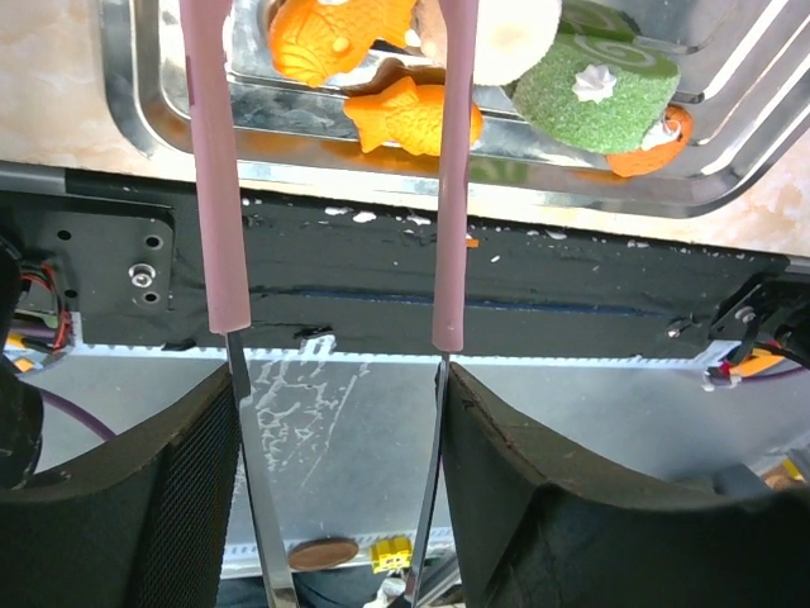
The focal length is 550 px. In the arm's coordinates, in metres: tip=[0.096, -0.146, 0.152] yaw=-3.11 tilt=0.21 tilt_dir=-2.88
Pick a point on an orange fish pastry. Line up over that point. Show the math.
Orange fish pastry: pixel (325, 32)
Spot straight below the gripper: (275, 117)
Error right in the image ≈ 0.019 m
Error up in the image ≈ 0.042 m
Image right, in the arm's axes = (cos(yaw), sin(yaw)) = (cos(-3.11), sin(-3.11)) = (-1.000, -0.032)
Image up, in the arm's axes = (-sin(yaw), cos(yaw)) = (0.032, -1.000)
Move = error right · image right + error up · image up = 0.019 · (-1.000, -0.032) + 0.042 · (0.032, -1.000) = (-0.018, -0.043) m
Goal = tip + move = (0.096, -0.146) + (-0.018, -0.043) = (0.078, -0.189) m
Distance to move = √((-0.018)² + (-0.043)²) = 0.047 m
Lined up before the move (within 0.02 m)? 0.047 ≥ 0.02, so no
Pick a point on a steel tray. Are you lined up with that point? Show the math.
Steel tray: pixel (768, 56)
Spot straight below the gripper: (275, 117)
Error right in the image ≈ 0.242 m
Error up in the image ≈ 0.012 m
Image right, in the arm's axes = (cos(yaw), sin(yaw)) = (cos(-3.11), sin(-3.11)) = (-1.000, -0.032)
Image up, in the arm's axes = (-sin(yaw), cos(yaw)) = (0.032, -1.000)
Move = error right · image right + error up · image up = 0.242 · (-1.000, -0.032) + 0.012 · (0.032, -1.000) = (-0.242, -0.020) m
Goal = tip + move = (0.096, -0.146) + (-0.242, -0.020) = (-0.146, -0.166) m
Distance to move = √((-0.242)² + (-0.020)²) = 0.243 m
Lined up (within 0.02 m)? 0.243 ≥ 0.02, so no
